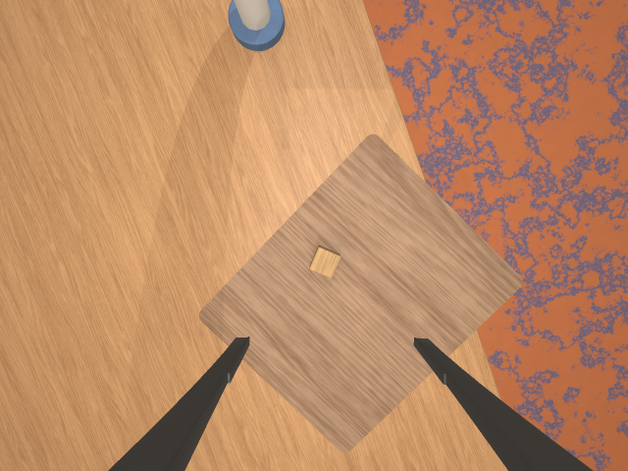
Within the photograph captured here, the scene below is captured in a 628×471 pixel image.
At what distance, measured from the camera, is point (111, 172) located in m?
0.50

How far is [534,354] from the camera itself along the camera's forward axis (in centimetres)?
141.1

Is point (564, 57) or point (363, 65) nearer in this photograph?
point (363, 65)

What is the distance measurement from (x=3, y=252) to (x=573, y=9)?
7.151 ft

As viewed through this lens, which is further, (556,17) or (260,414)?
(556,17)

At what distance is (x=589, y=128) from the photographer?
1.34 m

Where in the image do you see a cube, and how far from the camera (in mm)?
[325, 261], 462 mm

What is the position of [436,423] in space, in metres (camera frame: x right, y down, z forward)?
(0.220, 0.338, 0.518)

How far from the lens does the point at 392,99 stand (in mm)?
484

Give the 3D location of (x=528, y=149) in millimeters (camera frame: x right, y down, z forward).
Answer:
(1005, -403, 1350)

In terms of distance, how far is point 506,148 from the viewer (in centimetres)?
135.1

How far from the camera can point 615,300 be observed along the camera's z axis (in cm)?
138.6

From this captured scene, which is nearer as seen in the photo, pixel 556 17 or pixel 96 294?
pixel 96 294

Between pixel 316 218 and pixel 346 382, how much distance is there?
0.977 feet

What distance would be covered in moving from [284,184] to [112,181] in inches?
11.81

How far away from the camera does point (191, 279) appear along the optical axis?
51.0 cm

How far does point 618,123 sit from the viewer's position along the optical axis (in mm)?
1334

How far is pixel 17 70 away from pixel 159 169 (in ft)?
0.96
